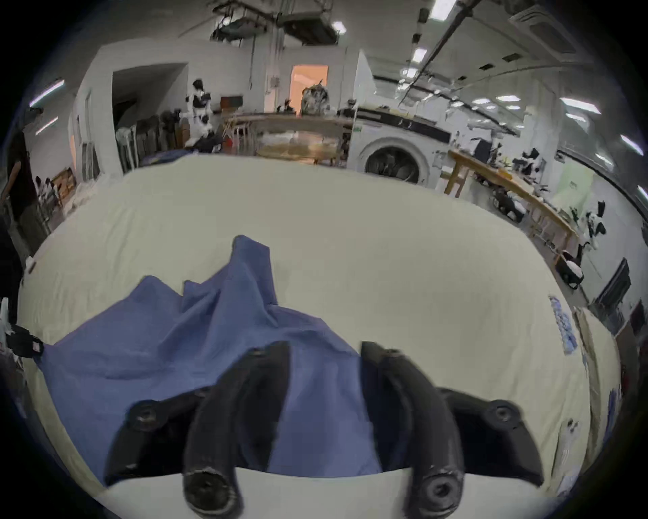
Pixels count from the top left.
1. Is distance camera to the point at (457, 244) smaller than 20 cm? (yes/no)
no
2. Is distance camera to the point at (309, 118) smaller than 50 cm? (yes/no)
no
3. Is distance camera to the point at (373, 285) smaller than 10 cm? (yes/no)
no
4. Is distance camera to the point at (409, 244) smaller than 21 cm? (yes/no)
no
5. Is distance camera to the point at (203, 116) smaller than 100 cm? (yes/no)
no
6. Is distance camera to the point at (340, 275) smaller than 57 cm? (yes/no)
yes
